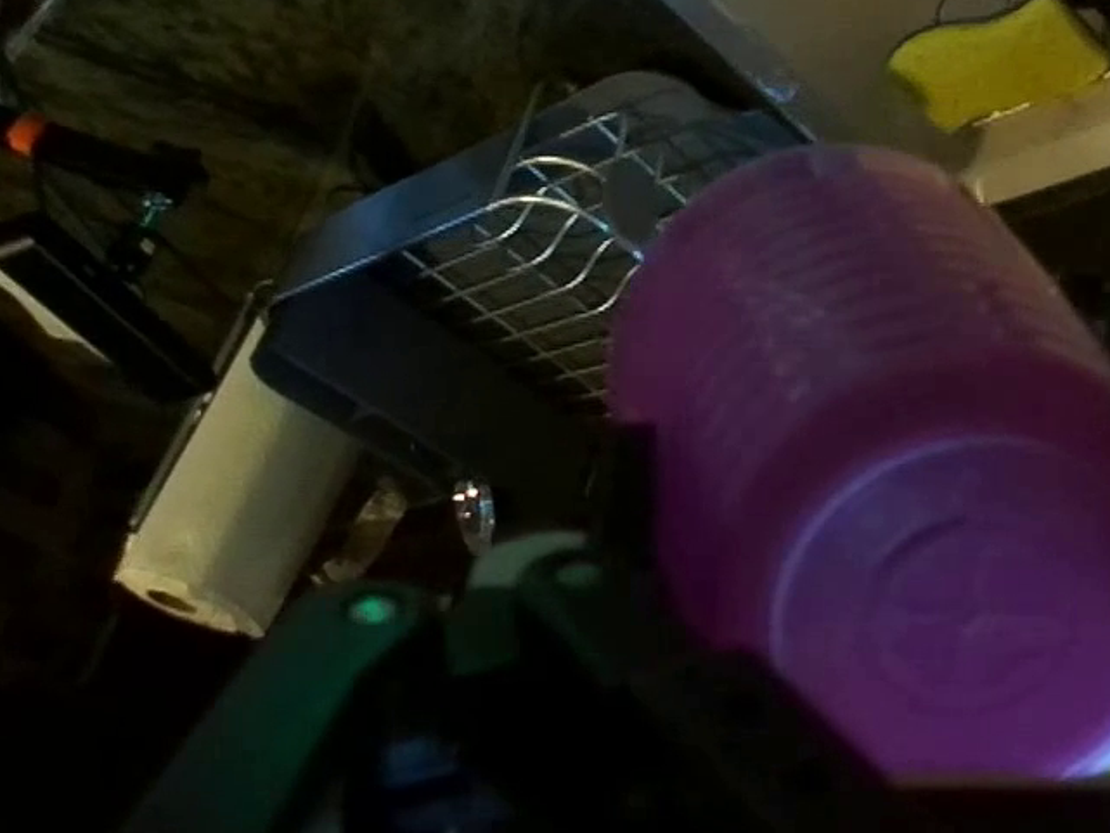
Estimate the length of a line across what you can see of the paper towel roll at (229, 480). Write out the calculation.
Actual span: about 14.4 cm
Edge pixels: (179, 452), (319, 532)
Span in the image = sqrt((319 - 179)^2 + (532 - 452)^2) = 161 px
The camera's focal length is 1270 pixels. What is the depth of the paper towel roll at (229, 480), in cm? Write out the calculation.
Depth = focal length * actual span / span in the image = 1270 * 14.4 / 161 = 113.6 cm
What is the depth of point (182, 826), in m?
0.088
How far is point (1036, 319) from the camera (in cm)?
14.5
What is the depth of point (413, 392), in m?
0.981
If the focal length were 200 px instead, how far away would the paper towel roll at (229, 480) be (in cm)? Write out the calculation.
Depth = focal length * actual span / span in the image = 200 * 14.4 / 161 = 17.9 cm
